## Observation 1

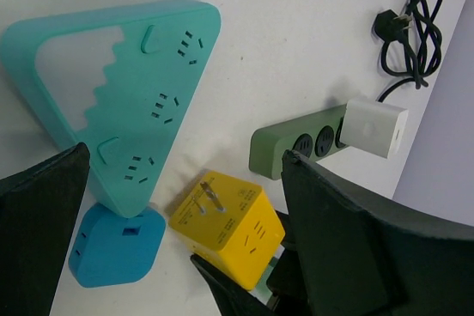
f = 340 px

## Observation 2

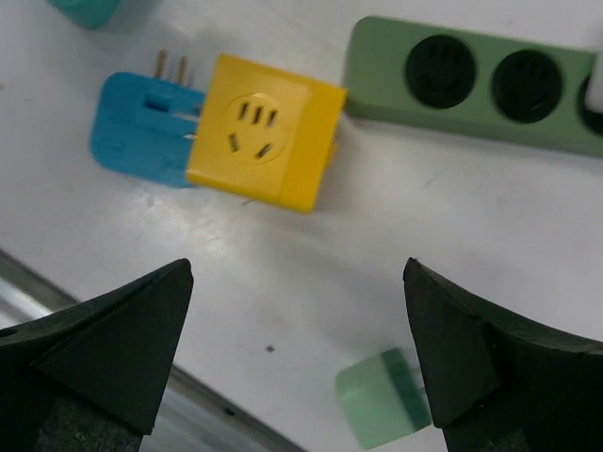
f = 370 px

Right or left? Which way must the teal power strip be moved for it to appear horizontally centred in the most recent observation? left
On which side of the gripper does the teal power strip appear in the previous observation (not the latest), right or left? left
